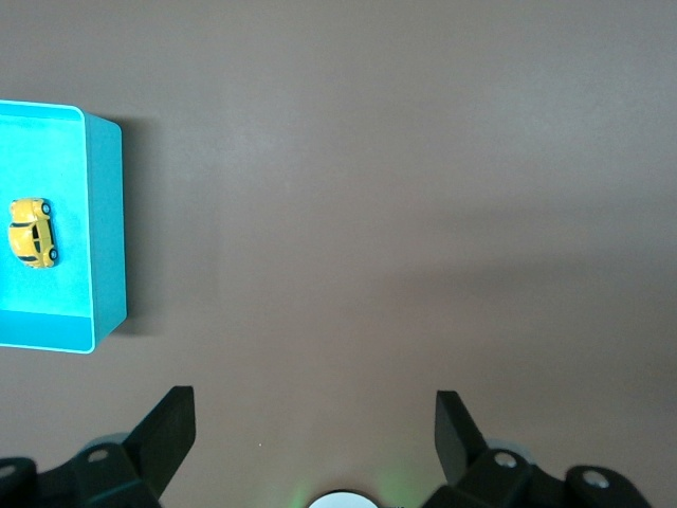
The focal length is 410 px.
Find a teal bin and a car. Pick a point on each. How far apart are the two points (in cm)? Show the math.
Teal bin: at (59, 152), depth ~ 60.0 cm
Car: at (32, 235), depth ~ 59.0 cm
Offset in the image plane ~ 12.7 cm
Depth offset = 60.0 - 59.0 = 1.0 cm
Total distance = sqrt(offset in the image plane**2 + depth offset**2) = sqrt(12.7**2 + 1.0**2) = 12.7 cm
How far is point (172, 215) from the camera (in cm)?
61.6
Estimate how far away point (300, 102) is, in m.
0.578
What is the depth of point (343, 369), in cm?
65.9
